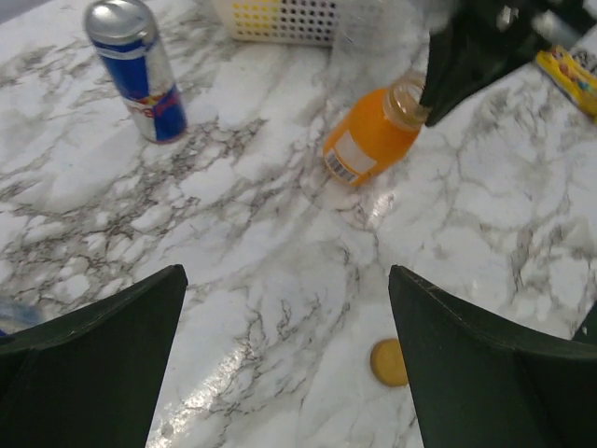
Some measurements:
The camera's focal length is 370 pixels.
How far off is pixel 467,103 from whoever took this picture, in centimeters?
44.3 centimeters.
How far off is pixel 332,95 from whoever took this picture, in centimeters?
43.4 centimeters.
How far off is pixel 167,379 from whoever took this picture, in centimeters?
30.6 centimeters.
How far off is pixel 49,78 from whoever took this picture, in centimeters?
41.8 centimeters.
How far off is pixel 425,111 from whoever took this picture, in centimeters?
27.0 centimeters.
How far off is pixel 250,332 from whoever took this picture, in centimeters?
32.5 centimeters.
